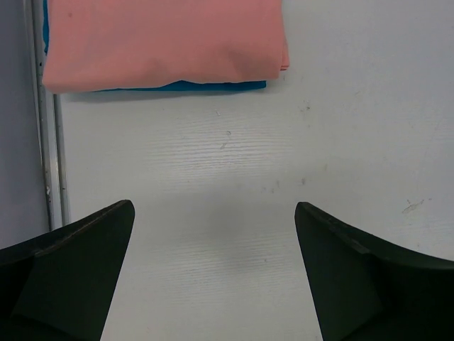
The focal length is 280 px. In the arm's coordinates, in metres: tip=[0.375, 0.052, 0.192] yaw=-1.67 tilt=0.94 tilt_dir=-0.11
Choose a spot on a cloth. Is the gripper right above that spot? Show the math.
Cloth: pixel (111, 44)
Going straight down, the gripper lands at: (217, 198)
Gap right in the picture: about -0.104 m
Gap up in the picture: about 0.149 m
Picture right, in the arm's axes = (cos(yaw), sin(yaw)) = (cos(-1.67), sin(-1.67)) = (-0.099, -0.995)
Picture up, in the arm's axes = (-sin(yaw), cos(yaw)) = (0.995, -0.099)
Move = gap right * picture right + gap up * picture up = -0.104 * (-0.099, -0.995) + 0.149 * (0.995, -0.099) = (0.159, 0.089) m
Target = tip + move = (0.375, 0.052) + (0.159, 0.089) = (0.534, 0.141) m
Distance to move = sqrt(0.159^2 + 0.089^2) = 0.182 m
Lined up (within 0.02 m)? 0.182 >= 0.02, so no
